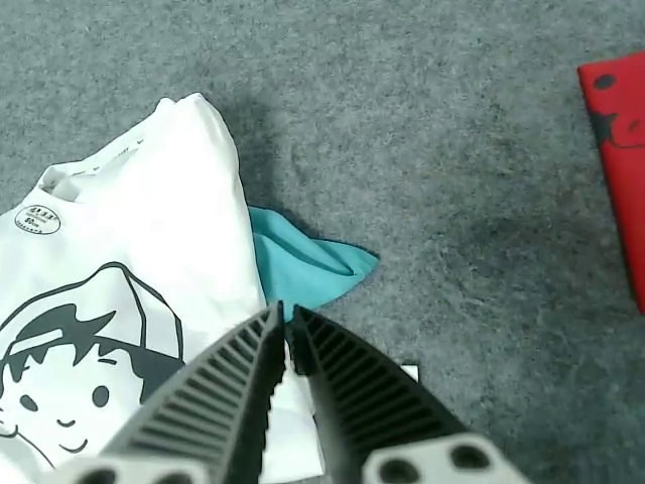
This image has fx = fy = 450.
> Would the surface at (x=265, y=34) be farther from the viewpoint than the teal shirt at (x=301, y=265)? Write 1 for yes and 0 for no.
1
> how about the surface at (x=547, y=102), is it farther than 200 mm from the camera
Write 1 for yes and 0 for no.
1
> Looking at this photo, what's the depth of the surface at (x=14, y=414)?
approx. 23.9 cm
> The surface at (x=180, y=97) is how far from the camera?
approx. 35.2 cm
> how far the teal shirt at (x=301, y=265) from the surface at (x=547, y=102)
approx. 18.7 cm
